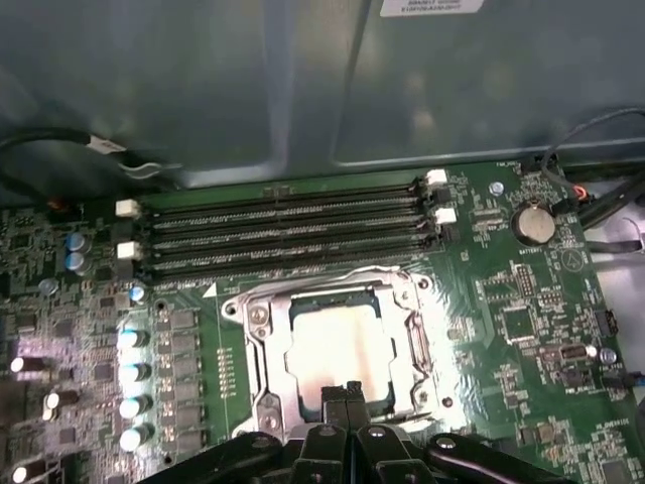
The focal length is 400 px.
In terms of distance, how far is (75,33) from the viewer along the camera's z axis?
0.356ft

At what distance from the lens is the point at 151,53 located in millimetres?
119

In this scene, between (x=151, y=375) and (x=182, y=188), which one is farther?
(x=182, y=188)

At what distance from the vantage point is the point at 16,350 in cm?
17.5

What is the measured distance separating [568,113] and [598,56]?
0.04 meters

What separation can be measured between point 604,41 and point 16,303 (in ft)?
0.85

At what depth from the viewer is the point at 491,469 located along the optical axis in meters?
0.09

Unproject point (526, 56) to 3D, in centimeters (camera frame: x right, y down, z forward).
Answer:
(7.3, -6.7, 14.1)

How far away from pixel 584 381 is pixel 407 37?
179 millimetres

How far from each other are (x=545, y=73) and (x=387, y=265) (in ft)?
0.34

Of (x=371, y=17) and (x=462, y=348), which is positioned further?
(x=462, y=348)

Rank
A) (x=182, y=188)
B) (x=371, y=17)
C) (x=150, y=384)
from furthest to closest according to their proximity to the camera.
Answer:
(x=182, y=188)
(x=150, y=384)
(x=371, y=17)

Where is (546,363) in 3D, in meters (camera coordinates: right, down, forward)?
(0.111, 0.058, 0.195)

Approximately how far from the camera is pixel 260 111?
0.15m

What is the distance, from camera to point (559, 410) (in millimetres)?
190

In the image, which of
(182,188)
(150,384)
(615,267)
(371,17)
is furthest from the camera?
(615,267)

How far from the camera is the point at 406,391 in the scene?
0.588 feet

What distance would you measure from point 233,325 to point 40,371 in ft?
0.28

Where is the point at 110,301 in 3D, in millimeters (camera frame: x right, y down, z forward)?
(-97, 26, 184)

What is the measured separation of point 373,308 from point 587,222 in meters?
0.14

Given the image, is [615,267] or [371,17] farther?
[615,267]

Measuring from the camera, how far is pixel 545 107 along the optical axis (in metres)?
0.18

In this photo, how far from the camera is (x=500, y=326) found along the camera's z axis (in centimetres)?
19.8
